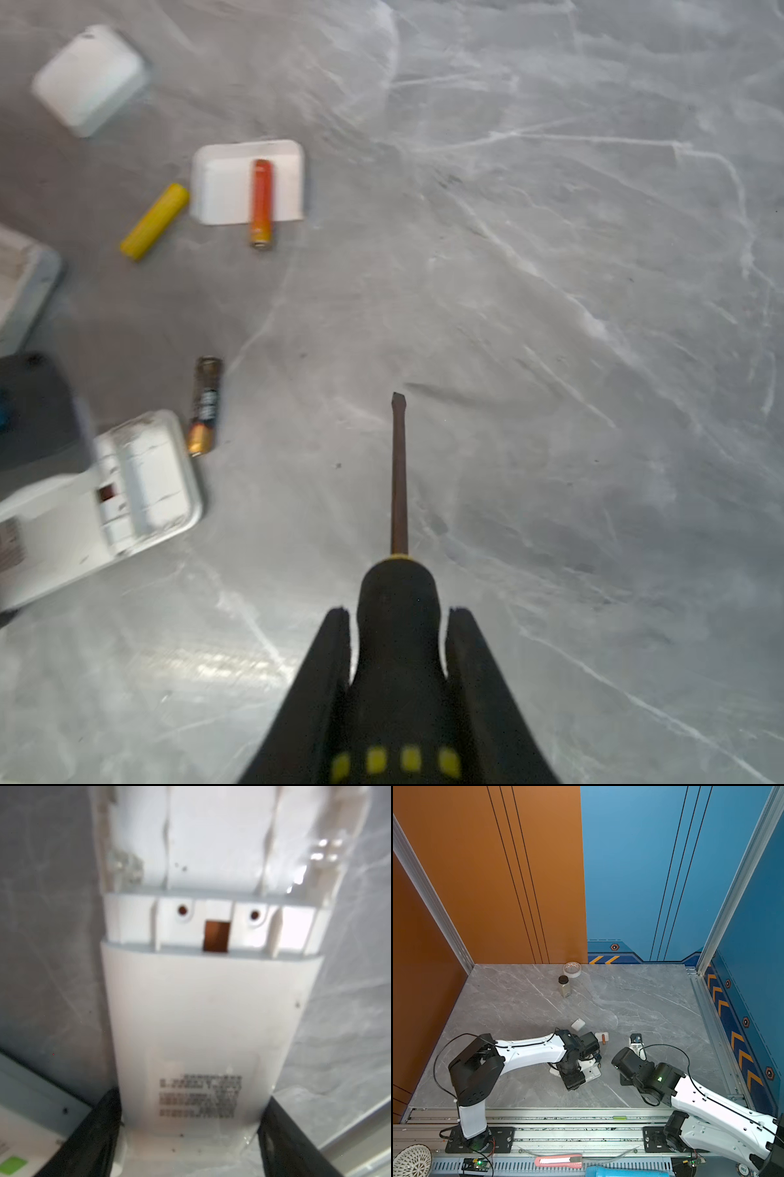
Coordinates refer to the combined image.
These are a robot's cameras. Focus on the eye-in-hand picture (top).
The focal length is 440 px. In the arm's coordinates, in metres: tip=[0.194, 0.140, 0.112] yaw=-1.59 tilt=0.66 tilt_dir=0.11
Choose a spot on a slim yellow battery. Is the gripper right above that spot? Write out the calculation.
Slim yellow battery: pixel (155, 220)
Spot straight below the gripper: (393, 631)
Error right in the picture ≈ -0.131 m
Error up in the picture ≈ 0.149 m
Picture right, in the arm's axes = (cos(yaw), sin(yaw)) = (cos(-1.59), sin(-1.59)) = (-0.019, -1.000)
Picture up, in the arm's axes = (-sin(yaw), cos(yaw)) = (1.000, -0.019)
Move = error right * picture right + error up * picture up = -0.131 * (-0.019, -1.000) + 0.149 * (1.000, -0.019) = (0.151, 0.128) m
Target = tip + move = (0.194, 0.140) + (0.151, 0.128) = (0.345, 0.268) m
Distance to move = sqrt(0.151^2 + 0.128^2) = 0.198 m
Lined up (within 0.02 m)? 0.198 >= 0.02, so no
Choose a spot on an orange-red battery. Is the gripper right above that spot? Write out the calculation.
Orange-red battery: pixel (261, 203)
Spot straight below the gripper: (393, 631)
Error right in the picture ≈ -0.075 m
Error up in the picture ≈ 0.154 m
Picture right, in the arm's axes = (cos(yaw), sin(yaw)) = (cos(-1.59), sin(-1.59)) = (-0.019, -1.000)
Picture up, in the arm's axes = (-sin(yaw), cos(yaw)) = (1.000, -0.019)
Move = error right * picture right + error up * picture up = -0.075 * (-0.019, -1.000) + 0.154 * (1.000, -0.019) = (0.155, 0.072) m
Target = tip + move = (0.194, 0.140) + (0.155, 0.072) = (0.349, 0.212) m
Distance to move = sqrt(0.155^2 + 0.072^2) = 0.171 m
Lined up (within 0.02 m)? 0.171 >= 0.02, so no
